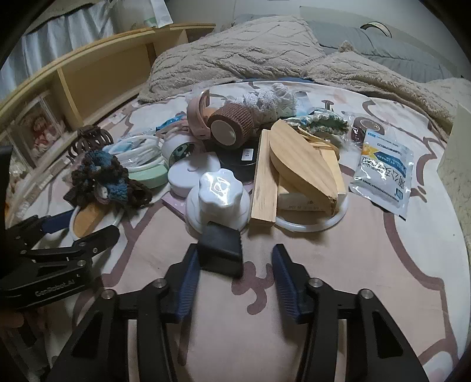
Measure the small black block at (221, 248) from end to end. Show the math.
True size ≈ 2.7 cm
Edge pixels: (198, 243), (242, 254)
Size in the image = √((242 - 198)² + (254 - 243)²) = 45 px
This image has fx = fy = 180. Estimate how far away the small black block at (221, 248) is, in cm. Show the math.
Distance from the camera = focal length · true size / size in the image = 180 · 2.7 / 45 = 10.8 cm
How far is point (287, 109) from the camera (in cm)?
16.5
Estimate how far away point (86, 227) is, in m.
0.143
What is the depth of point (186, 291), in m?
0.081
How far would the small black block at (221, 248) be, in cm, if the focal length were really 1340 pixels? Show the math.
Distance from the camera = focal length · true size / size in the image = 1340 · 2.7 / 45 = 80.4 cm
